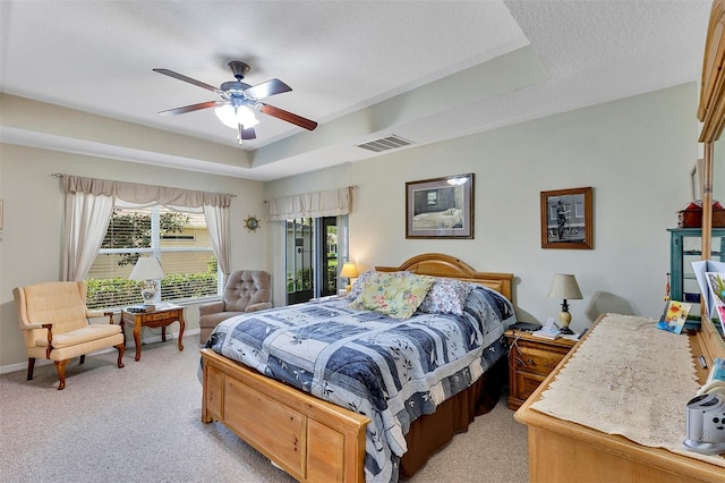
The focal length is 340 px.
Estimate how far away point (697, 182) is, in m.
2.273
